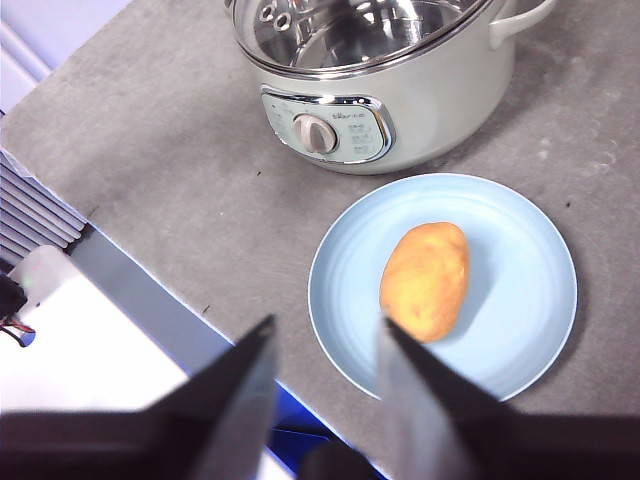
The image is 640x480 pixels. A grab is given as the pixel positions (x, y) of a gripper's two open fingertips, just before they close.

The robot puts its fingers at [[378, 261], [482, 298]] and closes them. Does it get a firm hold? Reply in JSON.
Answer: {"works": true}

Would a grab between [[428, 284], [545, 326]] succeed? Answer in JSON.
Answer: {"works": false, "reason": "finger_hits_object"}

